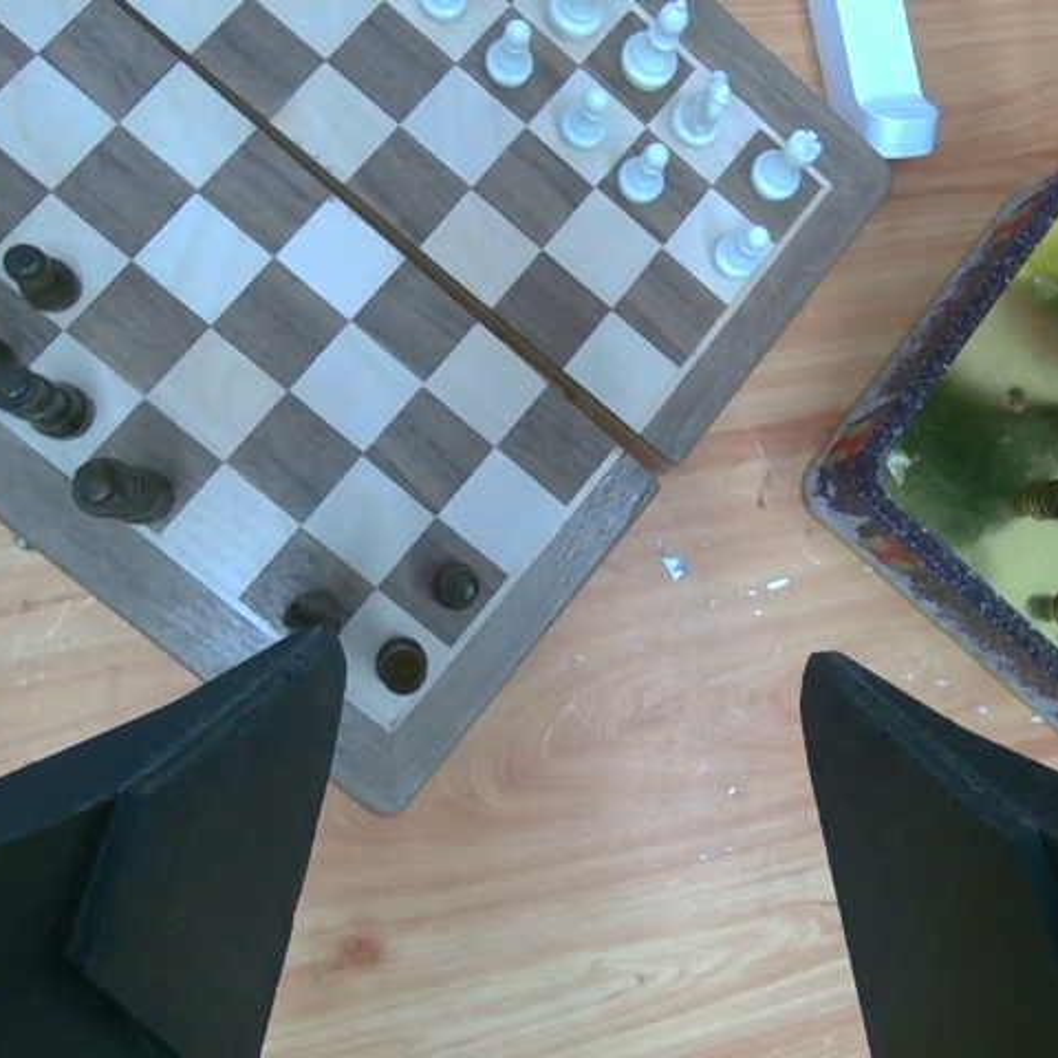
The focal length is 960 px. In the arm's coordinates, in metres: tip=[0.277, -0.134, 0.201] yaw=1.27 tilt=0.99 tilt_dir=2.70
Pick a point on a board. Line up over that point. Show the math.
Board: at (283, 287)
Spot straight below the gripper: (467, 643)
Gap right in the picture ≈ -0.063 m
Gap up in the picture ≈ 0.111 m
Picture right, in the arm's axes = (cos(yaw), sin(yaw)) = (cos(1.27), sin(1.27)) = (0.296, 0.955)
Picture up, in the arm's axes = (-sin(yaw), cos(yaw)) = (-0.955, 0.296)
Move = gap right × picture right + gap up × picture up = -0.063 × (0.296, 0.955) + 0.111 × (-0.955, 0.296) = (-0.125, -0.027) m
Goal = tip + move = (0.277, -0.134) + (-0.125, -0.027) = (0.152, -0.161) m
Distance to move = √((-0.125)² + (-0.027)²) = 0.128 m
Lined up before moving (within 0.02 m)? 0.128 ≥ 0.02, so no
